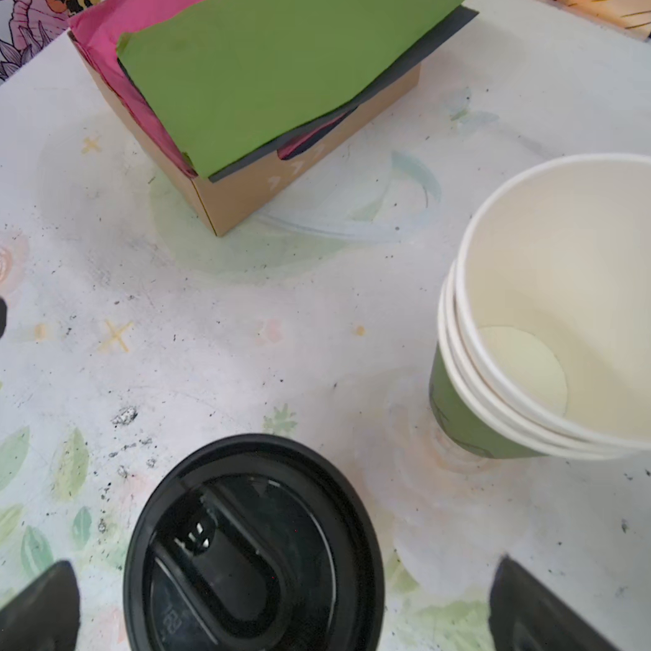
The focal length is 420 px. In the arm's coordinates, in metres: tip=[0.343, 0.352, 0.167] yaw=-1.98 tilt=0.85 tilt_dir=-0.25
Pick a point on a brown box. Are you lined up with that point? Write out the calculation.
Brown box: pixel (222, 200)
Where the gripper would land if lowered vertically: (328, 543)
Offset right in the picture: about -0.063 m
Offset up in the picture: about 0.208 m
Picture right, in the arm's axes = (cos(yaw), sin(yaw)) = (cos(-1.98), sin(-1.98)) = (-0.398, -0.917)
Picture up, in the arm's axes = (-sin(yaw), cos(yaw)) = (0.917, -0.398)
Move = offset right * picture right + offset up * picture up = -0.063 * (-0.398, -0.917) + 0.208 * (0.917, -0.398) = (0.216, -0.025) m
Goal = tip + move = (0.343, 0.352) + (0.216, -0.025) = (0.559, 0.327) m
Distance to move = sqrt(0.216^2 + (-0.025)^2) = 0.217 m
Lined up (within 0.02 m)? 0.217 >= 0.02, so no
